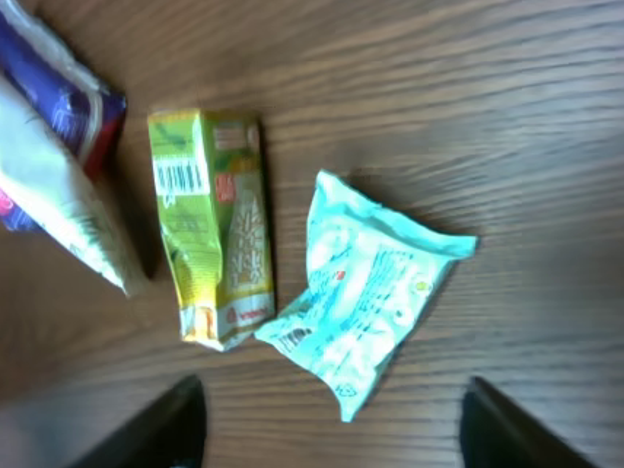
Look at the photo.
Could you work out how far sideways the hand must move to line up with the packet at (379, 260)? Use centimetres.
Answer:
Approximately 2.3 cm right.
how much further forward from the gripper tips to the packet at (379, 260)
Use centimetres.
Answer:
About 13.5 cm.
